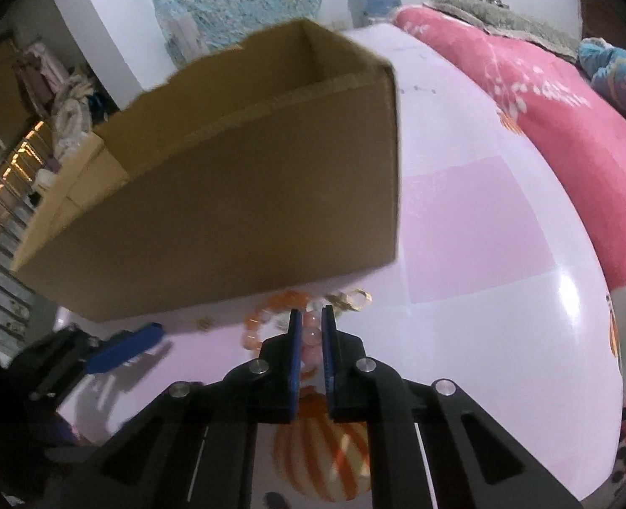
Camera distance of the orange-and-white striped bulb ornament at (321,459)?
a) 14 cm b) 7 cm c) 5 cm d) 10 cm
d
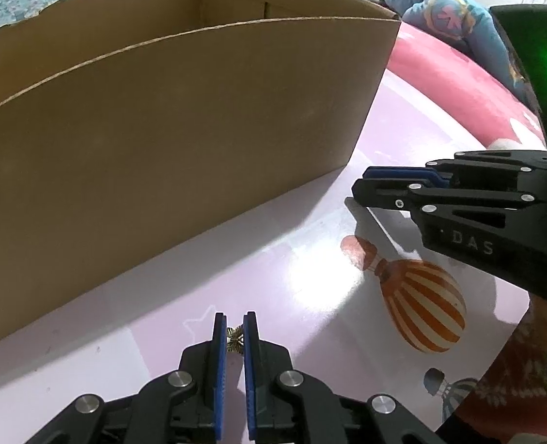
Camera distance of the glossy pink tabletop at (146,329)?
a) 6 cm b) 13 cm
b
